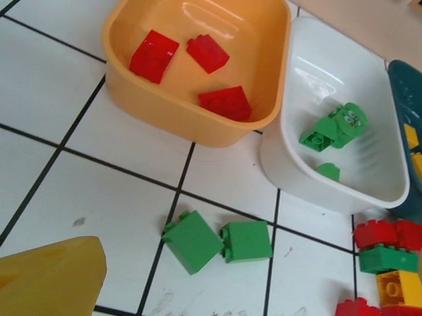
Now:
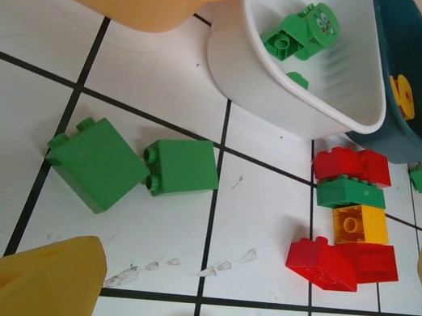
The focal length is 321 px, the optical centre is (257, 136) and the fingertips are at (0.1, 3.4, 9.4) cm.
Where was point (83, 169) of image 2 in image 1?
[184, 244]
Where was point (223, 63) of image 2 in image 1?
[271, 163]
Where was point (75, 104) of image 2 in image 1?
[177, 201]
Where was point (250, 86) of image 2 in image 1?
[292, 180]
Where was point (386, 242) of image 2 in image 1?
out of view
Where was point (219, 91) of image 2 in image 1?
[270, 182]
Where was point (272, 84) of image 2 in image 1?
[308, 179]
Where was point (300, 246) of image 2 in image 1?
[344, 306]
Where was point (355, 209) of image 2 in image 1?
[394, 275]
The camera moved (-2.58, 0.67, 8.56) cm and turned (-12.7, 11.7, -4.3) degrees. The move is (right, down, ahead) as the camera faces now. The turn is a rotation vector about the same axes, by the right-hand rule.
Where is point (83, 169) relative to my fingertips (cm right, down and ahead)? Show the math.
In image 1: (184, 244)
Lens distortion: small
Corrected for the turn = (184, 244) rotated by (12.7, -11.7, 4.3) degrees = (110, 166)
Parallax in x = 110 - 83 = 27 px
Pixels from centre = 110 - 257 = -147 px
Depth = (focal length * move right - pixels from centre * move ahead) / parallax = (321 * (-2.58) - (-147) * 8.56) / 27 = (-828.18 - (-1258.32)) / 27 = 430.14 / 27 = 15.9 cm
Right of the camera = (x - centre x) * depth / focal length = (83 - 257) * 15.9 / 321 = -8.6 cm
Down from the camera = (y - centre y) * depth / focal length = (169 - 136) * 15.9 / 321 = 1.6 cm
Offset = (right, down, depth) - fingertips = (-8.6, 1.6, 15.9) - (0.1, 3.4, 9.4) = (-8.7, -1.8, 6.5) cm
Between the fingers? no
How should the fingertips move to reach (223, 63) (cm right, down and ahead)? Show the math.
In image 1: (271, 163)
Lens distortion: small
Corrected for the turn = (271, 163) rotated by (12.7, -11.7, 4.3) degrees = (205, 90)
Parallax in y = 90 - 63 = 27 px
Pixels from centre = 90 - 136 = -46 px
Depth = (focal length * move down - pixels from centre * move ahead) / parallax = (321 * 0.67 - (-46) * 8.56) / 27 = (215.07 - (-393.76)) / 27 = 608.83 / 27 = 22.5 cm
Right of the camera = (x - centre x) * depth / focal length = (223 - 257) * 22.5 / 321 = -2.4 cm
Down from the camera = (y - centre y) * depth / focal length = (63 - 136) * 22.5 / 321 = -5.1 cm
Offset = (right, down, depth) - fingertips = (-2.4, -5.1, 22.5) - (0.1, 3.4, 9.4) = (-2.5, -8.5, 13.1) cm
Between the fingers? no
